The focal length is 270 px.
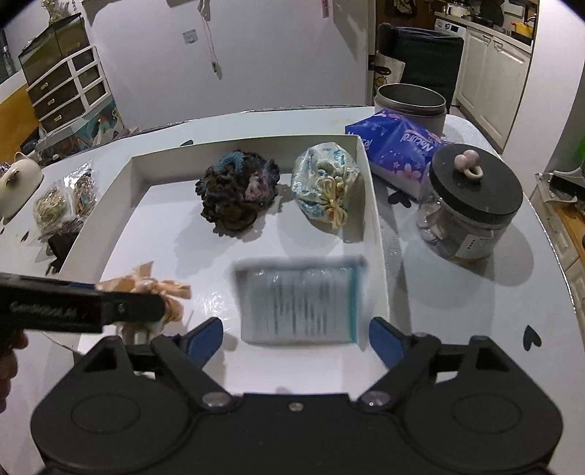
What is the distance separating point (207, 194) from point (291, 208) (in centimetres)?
9.2

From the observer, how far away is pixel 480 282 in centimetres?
22.3

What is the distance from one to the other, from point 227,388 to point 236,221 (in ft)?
0.528

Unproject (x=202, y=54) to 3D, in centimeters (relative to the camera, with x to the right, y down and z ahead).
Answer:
(-37.9, -79.3, 81.5)

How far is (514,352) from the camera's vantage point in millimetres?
178

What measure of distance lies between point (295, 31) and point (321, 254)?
0.950 m

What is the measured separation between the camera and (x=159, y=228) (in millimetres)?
300

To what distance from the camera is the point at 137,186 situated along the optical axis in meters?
0.343

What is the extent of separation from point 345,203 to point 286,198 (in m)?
0.081

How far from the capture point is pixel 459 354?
0.243 ft

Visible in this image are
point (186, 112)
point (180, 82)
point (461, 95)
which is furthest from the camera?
point (461, 95)

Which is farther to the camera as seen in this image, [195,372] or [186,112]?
[186,112]

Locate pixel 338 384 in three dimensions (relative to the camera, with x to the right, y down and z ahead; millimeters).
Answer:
(30, 98, 187)

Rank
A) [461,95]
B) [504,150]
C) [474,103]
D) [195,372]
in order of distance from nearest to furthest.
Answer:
[195,372]
[504,150]
[474,103]
[461,95]

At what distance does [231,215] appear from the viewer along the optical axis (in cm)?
26.2

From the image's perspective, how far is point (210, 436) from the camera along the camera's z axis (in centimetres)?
4.3

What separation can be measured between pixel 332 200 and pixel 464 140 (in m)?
0.309

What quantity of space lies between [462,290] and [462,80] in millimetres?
2513

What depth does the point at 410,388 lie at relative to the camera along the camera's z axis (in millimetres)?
60

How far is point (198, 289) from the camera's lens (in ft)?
0.806

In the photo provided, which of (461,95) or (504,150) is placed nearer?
(504,150)

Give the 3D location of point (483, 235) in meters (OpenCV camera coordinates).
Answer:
(0.164, -0.016, 0.200)
